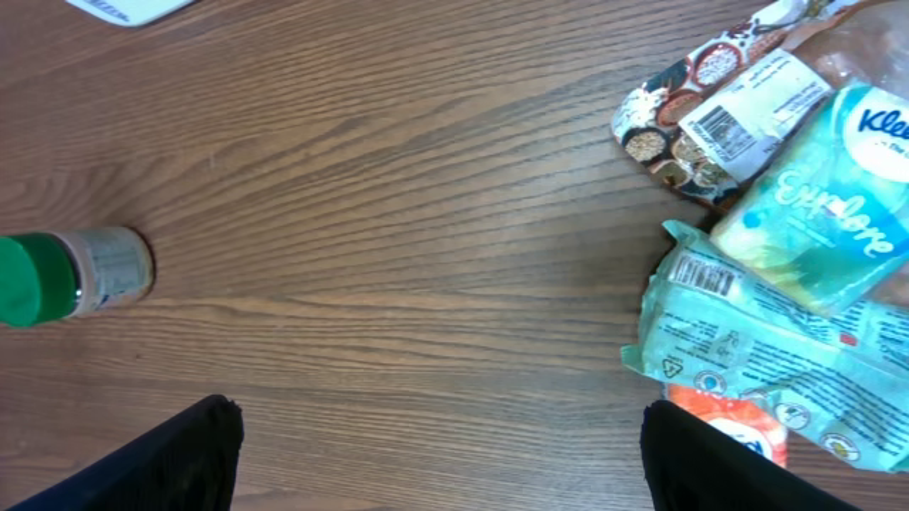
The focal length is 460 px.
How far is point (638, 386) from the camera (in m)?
0.268
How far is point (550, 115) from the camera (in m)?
0.264
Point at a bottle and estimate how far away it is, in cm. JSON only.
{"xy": [80, 271], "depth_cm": 33.4}
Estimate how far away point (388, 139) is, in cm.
30.0
